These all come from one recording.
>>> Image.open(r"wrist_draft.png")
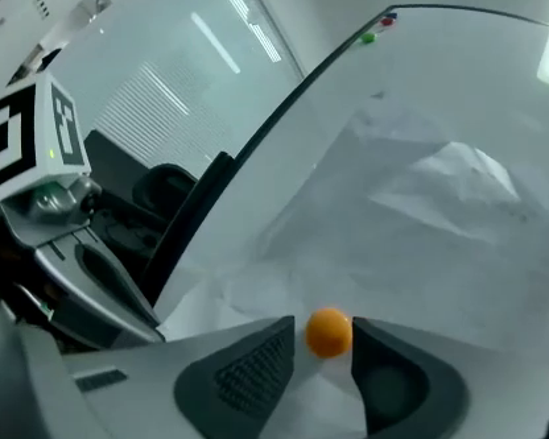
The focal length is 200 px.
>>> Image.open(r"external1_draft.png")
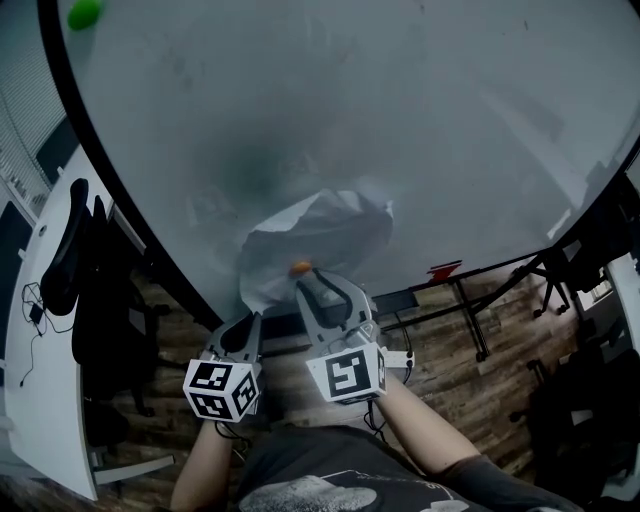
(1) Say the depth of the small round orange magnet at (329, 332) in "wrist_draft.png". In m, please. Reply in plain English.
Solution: Somewhere near 0.108 m.
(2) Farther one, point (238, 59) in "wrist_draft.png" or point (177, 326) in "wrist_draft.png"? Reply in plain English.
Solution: Point (238, 59) in "wrist_draft.png", by depth.
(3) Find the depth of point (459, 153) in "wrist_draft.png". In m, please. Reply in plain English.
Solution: That's 0.102 m.
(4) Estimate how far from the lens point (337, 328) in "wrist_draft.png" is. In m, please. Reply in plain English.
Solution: It's roughly 0.106 m from the lens.
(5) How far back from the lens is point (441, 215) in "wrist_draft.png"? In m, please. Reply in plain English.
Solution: Its depth is about 0.095 m.
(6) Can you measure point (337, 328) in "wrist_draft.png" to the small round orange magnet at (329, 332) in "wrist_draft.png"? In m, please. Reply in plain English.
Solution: roughly 0.006 m
